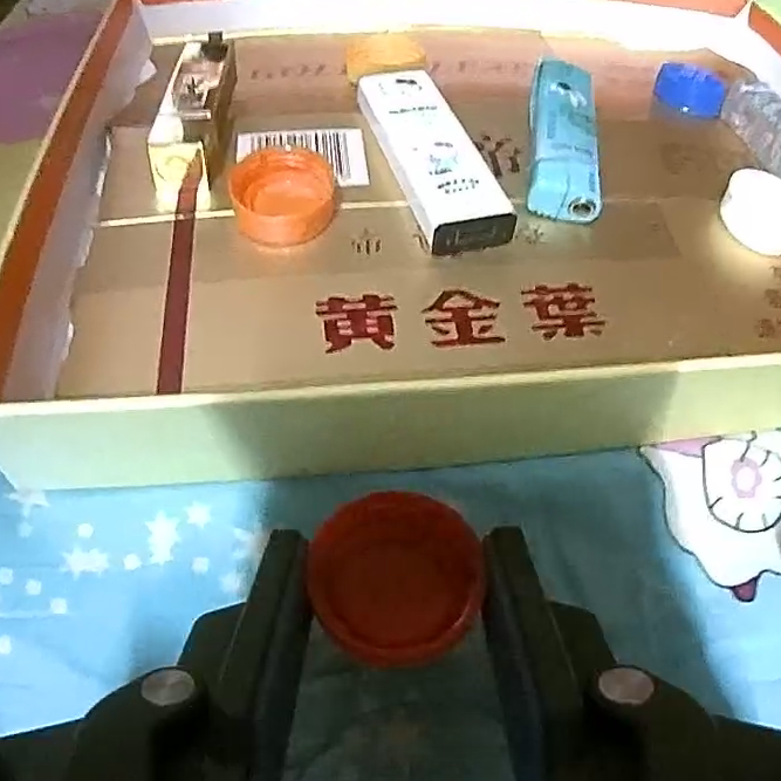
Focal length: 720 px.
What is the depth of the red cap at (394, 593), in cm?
12.2
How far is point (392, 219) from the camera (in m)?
0.20
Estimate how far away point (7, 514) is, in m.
0.14
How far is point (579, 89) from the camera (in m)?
0.24
